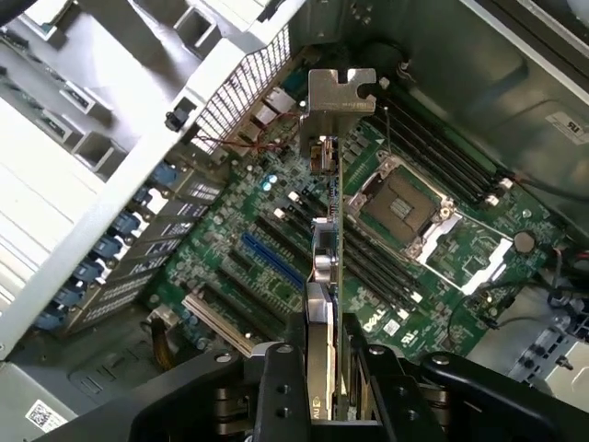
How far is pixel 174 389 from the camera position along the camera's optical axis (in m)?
0.087

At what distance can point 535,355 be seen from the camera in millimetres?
354

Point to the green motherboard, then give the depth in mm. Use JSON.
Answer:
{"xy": [225, 241], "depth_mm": 354}

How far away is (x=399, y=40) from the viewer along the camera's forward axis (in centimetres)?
28.8

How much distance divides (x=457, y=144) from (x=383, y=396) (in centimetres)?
32.0

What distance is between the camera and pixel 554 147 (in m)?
0.267

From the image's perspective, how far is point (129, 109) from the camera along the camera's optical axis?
1.209 feet

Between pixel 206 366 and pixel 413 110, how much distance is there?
1.052 ft

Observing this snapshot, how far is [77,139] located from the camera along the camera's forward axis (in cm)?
35.9

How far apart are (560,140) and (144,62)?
1.234ft

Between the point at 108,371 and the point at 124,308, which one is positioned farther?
the point at 124,308

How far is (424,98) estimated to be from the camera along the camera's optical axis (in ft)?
1.124

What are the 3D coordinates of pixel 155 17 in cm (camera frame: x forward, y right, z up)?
(36.0, -13.8, 20.9)

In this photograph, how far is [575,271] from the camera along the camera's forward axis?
0.348 m

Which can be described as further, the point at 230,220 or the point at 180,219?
the point at 230,220

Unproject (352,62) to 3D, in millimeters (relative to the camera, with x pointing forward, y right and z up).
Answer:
(349, 56, 158)

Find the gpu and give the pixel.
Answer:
[324, 267]

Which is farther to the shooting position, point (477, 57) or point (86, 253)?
point (477, 57)

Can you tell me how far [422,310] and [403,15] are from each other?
254 millimetres
